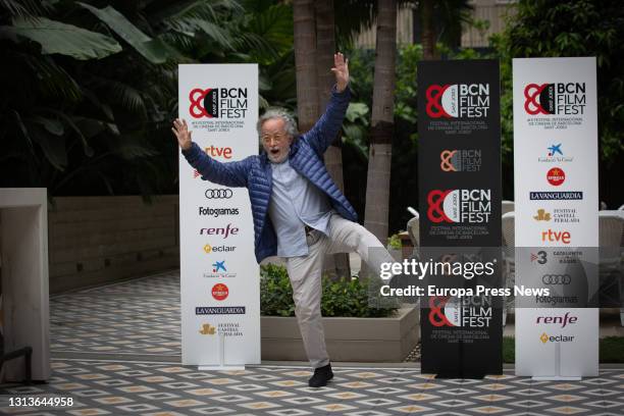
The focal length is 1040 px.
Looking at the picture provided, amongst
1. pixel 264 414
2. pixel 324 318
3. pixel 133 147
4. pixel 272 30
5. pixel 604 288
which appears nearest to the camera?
pixel 264 414

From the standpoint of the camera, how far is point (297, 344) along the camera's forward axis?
8.24 m

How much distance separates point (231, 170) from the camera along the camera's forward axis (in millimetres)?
7223

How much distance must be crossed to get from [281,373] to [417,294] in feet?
4.10

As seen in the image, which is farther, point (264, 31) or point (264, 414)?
point (264, 31)

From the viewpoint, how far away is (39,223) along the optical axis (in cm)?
743

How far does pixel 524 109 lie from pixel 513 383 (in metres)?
1.91

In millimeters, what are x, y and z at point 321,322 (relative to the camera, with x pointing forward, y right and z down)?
(7379, 69, 813)

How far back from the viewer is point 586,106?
7.14 meters

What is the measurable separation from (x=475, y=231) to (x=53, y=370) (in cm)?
341

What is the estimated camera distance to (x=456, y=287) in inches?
288

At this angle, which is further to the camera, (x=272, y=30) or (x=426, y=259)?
(x=272, y=30)

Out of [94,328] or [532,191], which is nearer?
[532,191]

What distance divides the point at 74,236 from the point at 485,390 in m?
9.69

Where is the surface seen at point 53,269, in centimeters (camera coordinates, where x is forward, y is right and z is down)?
(1472, -365, 87)

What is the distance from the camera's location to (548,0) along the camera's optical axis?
16406 millimetres

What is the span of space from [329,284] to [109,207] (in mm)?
8666

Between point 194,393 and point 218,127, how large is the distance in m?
2.04

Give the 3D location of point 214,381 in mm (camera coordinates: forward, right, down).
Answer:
(7539, -705, 1259)

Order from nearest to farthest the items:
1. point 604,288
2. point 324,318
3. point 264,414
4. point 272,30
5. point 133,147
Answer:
point 264,414, point 324,318, point 604,288, point 133,147, point 272,30

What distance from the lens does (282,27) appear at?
19.0 meters

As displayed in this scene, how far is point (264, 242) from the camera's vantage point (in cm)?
711

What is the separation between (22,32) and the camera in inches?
437
